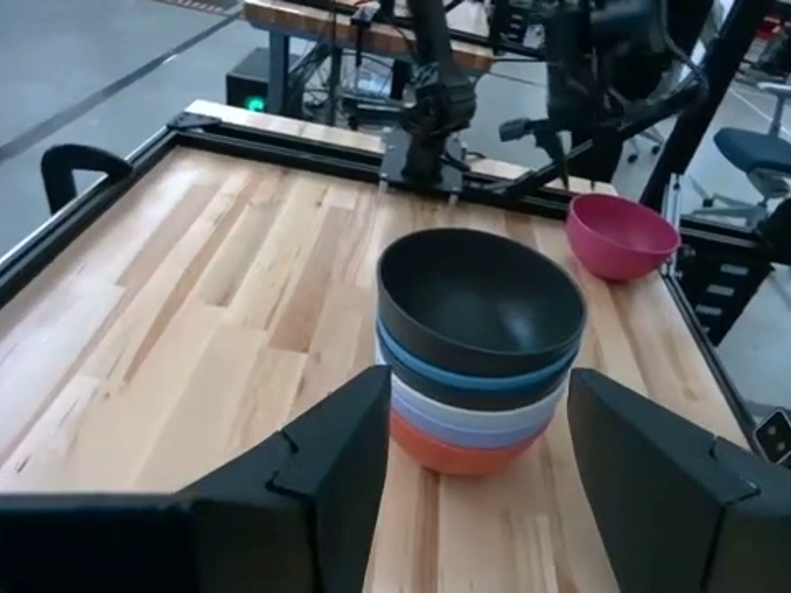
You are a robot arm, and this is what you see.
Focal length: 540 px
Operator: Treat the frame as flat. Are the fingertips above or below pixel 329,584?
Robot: above
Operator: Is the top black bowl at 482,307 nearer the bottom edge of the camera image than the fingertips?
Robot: no
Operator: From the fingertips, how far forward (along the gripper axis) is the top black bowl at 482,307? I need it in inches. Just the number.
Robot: 12.7
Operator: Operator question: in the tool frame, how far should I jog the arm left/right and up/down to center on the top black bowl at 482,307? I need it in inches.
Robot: 0.9 right, then 4.0 down
